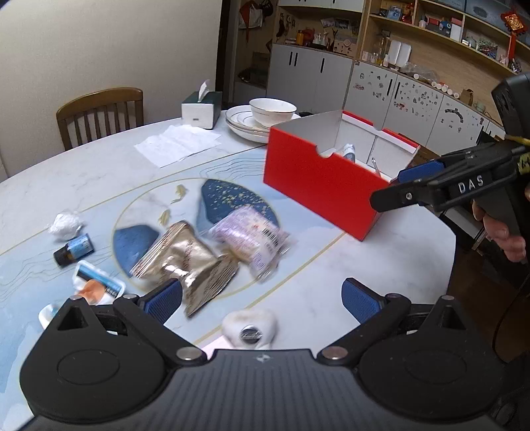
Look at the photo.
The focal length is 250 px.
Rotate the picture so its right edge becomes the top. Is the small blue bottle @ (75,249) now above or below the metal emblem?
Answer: below
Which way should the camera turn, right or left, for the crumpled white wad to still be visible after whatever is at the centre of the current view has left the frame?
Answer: left
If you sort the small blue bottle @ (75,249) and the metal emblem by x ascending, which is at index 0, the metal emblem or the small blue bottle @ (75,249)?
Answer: the small blue bottle
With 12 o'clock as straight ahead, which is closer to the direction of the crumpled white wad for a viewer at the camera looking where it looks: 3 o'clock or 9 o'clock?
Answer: 9 o'clock
